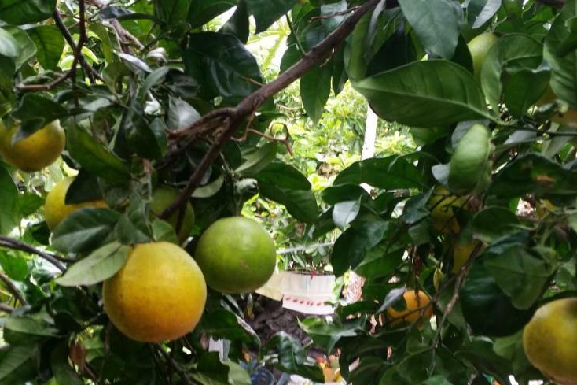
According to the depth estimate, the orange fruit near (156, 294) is 896 millimetres from the camera.
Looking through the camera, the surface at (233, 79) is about 1091 millimetres away.
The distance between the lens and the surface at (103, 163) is 921 millimetres.
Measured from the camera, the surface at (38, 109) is 937 millimetres away.
